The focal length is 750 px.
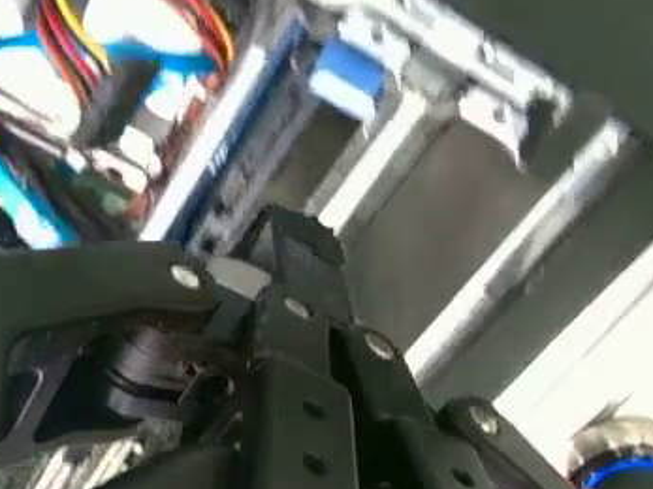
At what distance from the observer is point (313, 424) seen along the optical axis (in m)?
0.09

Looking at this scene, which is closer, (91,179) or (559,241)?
(559,241)

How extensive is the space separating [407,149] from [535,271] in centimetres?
16.9

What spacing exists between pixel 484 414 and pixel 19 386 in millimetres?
71

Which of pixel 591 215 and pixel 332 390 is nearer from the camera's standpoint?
pixel 332 390

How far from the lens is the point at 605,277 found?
7.57 inches

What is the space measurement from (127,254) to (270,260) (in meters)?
0.04

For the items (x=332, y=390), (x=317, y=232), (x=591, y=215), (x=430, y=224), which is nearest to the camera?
(x=332, y=390)

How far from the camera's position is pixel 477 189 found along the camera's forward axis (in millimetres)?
271

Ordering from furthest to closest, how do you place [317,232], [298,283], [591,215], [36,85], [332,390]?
[36,85] → [591,215] → [317,232] → [298,283] → [332,390]

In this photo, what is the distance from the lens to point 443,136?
336 mm

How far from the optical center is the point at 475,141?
0.969ft

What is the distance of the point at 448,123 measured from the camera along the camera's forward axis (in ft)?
1.11

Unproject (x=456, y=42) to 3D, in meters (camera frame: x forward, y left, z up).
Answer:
(0.170, -0.028, 0.044)

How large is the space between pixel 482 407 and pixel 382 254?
0.21 m

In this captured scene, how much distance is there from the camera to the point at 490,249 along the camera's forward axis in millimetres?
202

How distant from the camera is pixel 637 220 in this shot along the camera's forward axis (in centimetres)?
18.6

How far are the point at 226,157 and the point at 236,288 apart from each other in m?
0.09

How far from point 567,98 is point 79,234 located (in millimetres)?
187

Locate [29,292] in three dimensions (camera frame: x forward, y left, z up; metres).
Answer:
(0.087, 0.036, -0.006)

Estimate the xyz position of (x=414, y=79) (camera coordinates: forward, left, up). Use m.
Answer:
(0.192, -0.021, 0.041)

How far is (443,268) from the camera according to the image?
266mm
